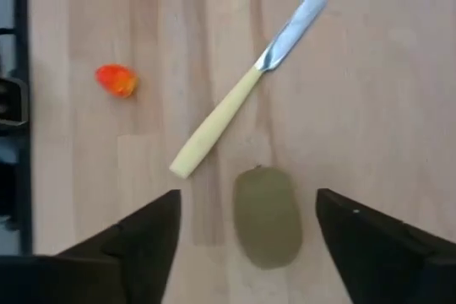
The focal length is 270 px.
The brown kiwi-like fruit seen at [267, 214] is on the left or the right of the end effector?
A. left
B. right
B. right
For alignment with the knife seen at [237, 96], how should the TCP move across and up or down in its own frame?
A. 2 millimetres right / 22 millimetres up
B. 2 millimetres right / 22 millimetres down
A. 2 millimetres right / 22 millimetres up
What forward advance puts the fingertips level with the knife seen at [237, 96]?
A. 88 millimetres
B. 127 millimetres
B. 127 millimetres
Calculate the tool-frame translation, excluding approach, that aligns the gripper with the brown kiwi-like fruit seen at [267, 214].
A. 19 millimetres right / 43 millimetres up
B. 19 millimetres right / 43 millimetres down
B. 19 millimetres right / 43 millimetres down
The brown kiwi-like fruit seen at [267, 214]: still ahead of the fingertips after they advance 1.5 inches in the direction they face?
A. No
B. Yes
B. Yes
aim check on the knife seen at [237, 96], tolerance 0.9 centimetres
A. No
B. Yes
A. No
